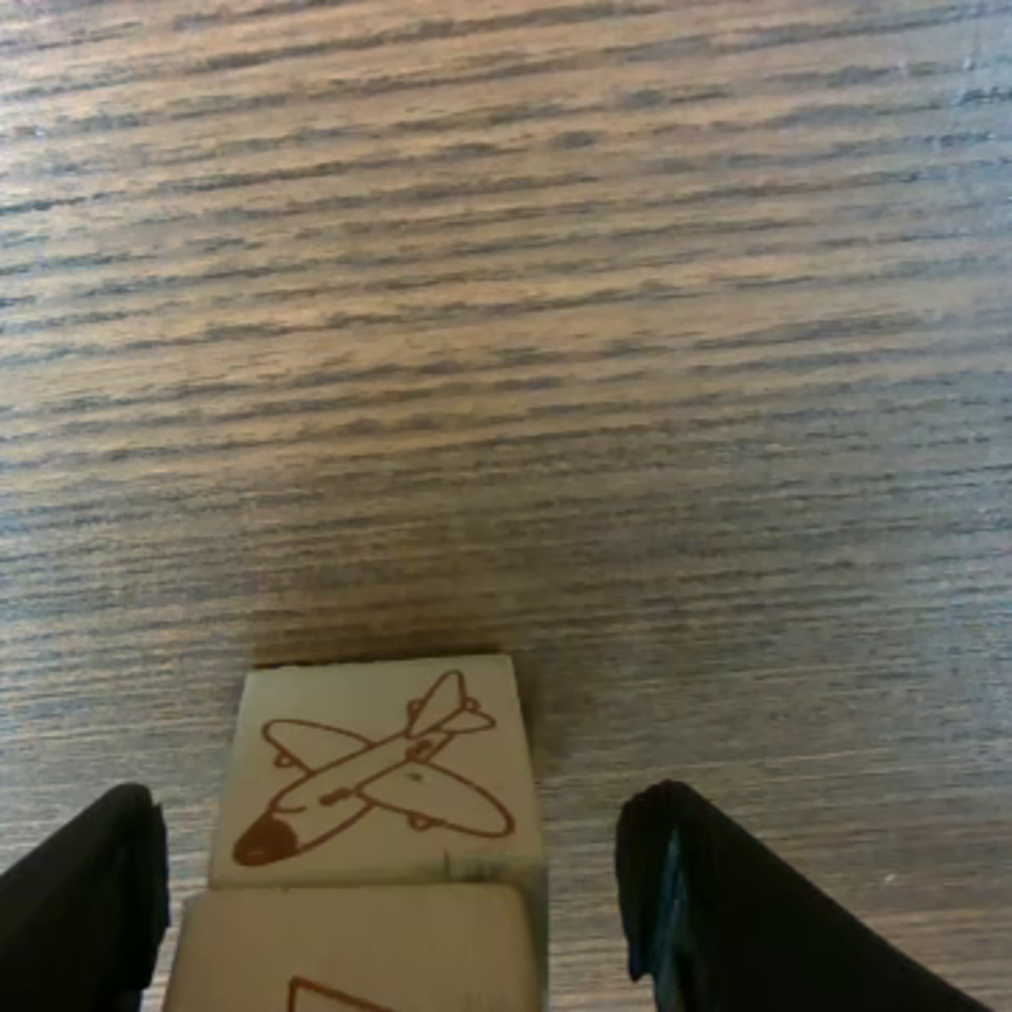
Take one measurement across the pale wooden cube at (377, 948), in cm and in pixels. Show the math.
True size ≈ 2.9 cm
Edges: (178, 948), (532, 948)
Apparent size = 532 - 178 = 354 px
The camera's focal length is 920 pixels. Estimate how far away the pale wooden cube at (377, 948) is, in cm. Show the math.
Distance = focal length * true size / apparent size = 920 * 2.9 / 354 = 7.5 cm
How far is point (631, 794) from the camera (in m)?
0.117
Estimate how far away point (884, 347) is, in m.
0.089
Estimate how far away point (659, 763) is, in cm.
11.5
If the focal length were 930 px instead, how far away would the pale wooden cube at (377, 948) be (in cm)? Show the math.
Distance = focal length * true size / apparent size = 930 * 2.9 / 354 = 7.6 cm
